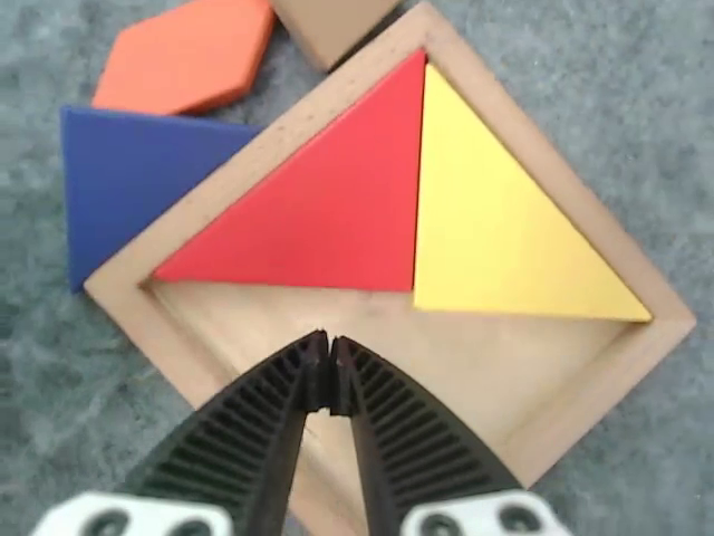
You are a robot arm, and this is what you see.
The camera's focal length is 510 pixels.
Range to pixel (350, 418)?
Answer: The camera sees pixel (350, 418) at a depth of 11.1 cm.
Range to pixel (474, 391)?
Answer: The camera sees pixel (474, 391) at a depth of 15.5 cm.
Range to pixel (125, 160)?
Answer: The camera sees pixel (125, 160) at a depth of 14.3 cm.
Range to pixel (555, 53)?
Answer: The camera sees pixel (555, 53) at a depth of 16.1 cm.
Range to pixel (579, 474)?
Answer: The camera sees pixel (579, 474) at a depth of 15.8 cm.
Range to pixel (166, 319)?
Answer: The camera sees pixel (166, 319) at a depth of 14.8 cm.
